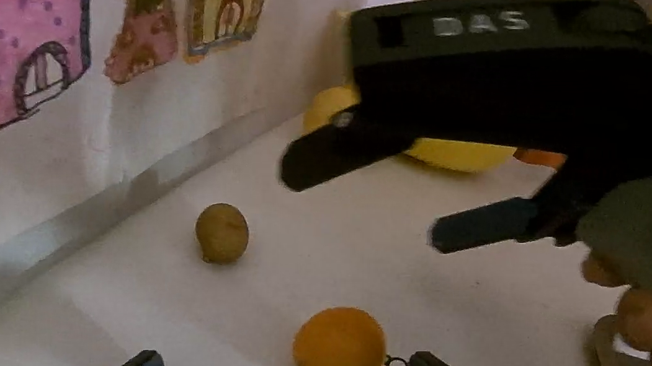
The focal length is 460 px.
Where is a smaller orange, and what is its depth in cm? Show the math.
Pixel: (338, 349)
Opposite edges: (293, 351), (385, 351)
Size in the image = 385 - 293 = 92 px
Physical size ~ 3.5 cm
Distance from the camera = focal length * physical size / size in the image = 460 * 3.5 / 92 = 17.5 cm
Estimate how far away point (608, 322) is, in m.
0.238
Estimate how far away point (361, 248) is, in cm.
26.2
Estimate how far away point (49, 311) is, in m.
0.169
